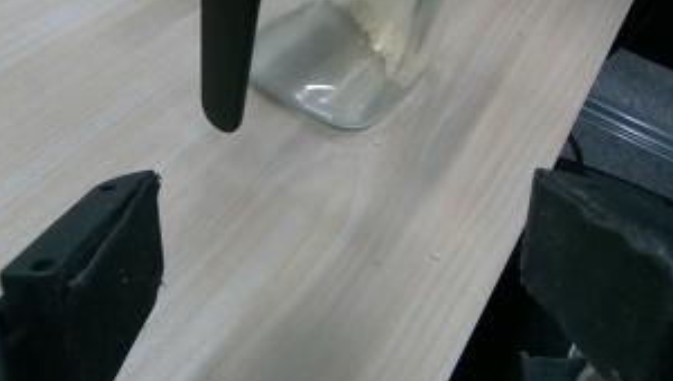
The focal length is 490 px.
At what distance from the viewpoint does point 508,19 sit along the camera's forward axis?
0.802 feet

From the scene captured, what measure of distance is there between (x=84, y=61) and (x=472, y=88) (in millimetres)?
161

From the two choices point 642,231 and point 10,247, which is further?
point 10,247

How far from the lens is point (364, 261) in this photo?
6.21 inches

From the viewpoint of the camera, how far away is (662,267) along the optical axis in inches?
2.63

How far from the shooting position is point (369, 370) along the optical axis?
0.14 meters

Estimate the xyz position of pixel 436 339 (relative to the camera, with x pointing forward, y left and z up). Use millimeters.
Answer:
(147, -29, -44)

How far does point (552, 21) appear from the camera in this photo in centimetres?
24.8

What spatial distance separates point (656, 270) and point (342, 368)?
0.09 m

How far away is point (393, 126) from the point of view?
192 millimetres

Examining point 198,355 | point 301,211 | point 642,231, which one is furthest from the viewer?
point 301,211

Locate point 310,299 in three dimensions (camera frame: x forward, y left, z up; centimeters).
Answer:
(14.8, 0.8, -3.2)

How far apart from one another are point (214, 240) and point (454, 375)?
82 mm

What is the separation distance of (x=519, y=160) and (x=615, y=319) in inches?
4.88

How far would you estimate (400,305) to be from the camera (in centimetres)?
15.1

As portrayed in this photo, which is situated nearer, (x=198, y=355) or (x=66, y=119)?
(x=198, y=355)

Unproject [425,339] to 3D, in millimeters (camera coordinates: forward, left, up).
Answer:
(147, -26, -43)

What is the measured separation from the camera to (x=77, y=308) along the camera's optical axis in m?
0.06

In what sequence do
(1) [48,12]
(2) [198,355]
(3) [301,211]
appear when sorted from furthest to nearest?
(1) [48,12]
(3) [301,211]
(2) [198,355]

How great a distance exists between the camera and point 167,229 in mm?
153

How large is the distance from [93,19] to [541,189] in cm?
19.4

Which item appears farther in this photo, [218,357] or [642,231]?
[218,357]
